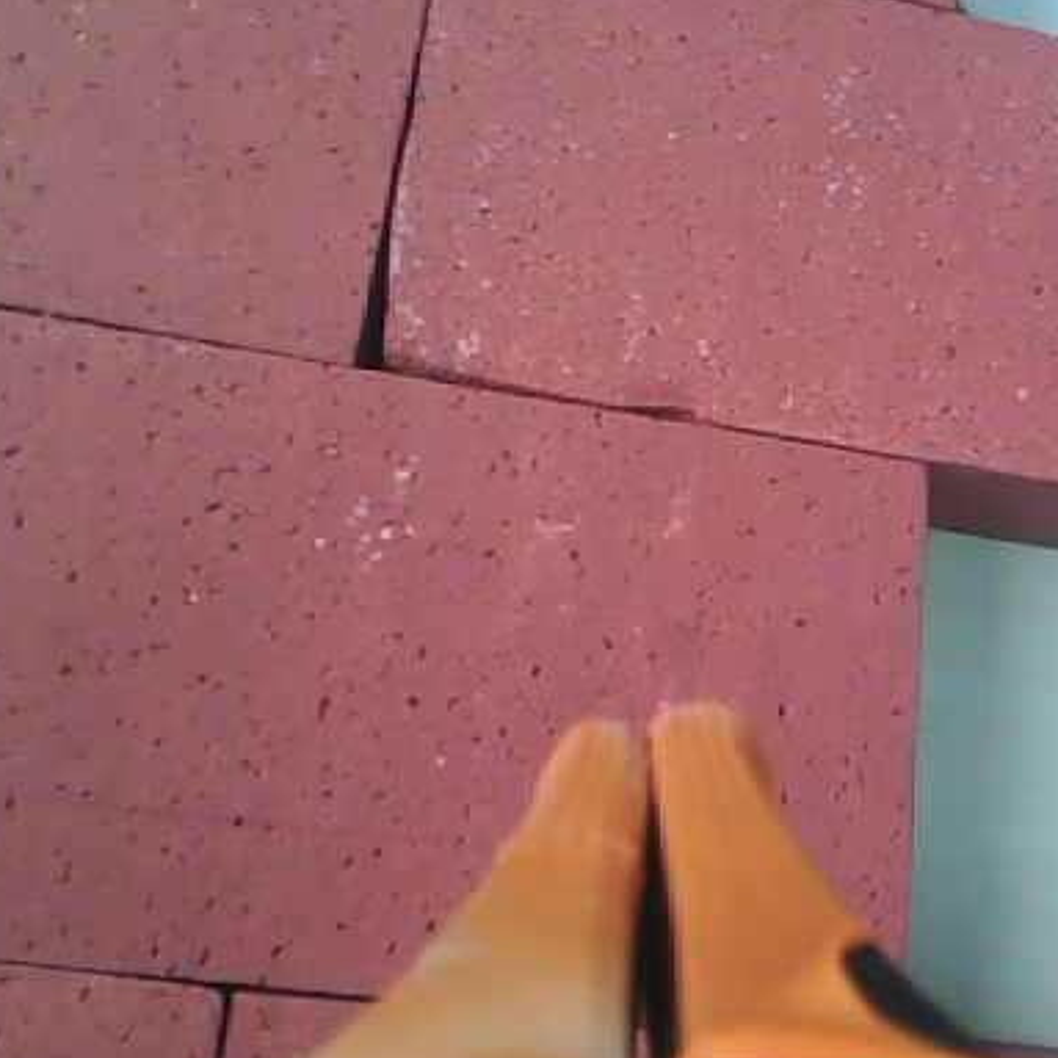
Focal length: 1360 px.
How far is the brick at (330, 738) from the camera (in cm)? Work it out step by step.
Physical size ≈ 11.7 cm
Edges: (306, 987), (367, 380)
Size in the image = √((367 - 306)² + (987 - 380)²) = 610 px
Distance from the camera = focal length × physical size / size in the image = 1360 × 11.7 / 610 = 26.1 cm
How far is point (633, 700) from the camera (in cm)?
27.4
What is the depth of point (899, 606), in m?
0.290
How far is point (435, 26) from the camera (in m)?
0.311
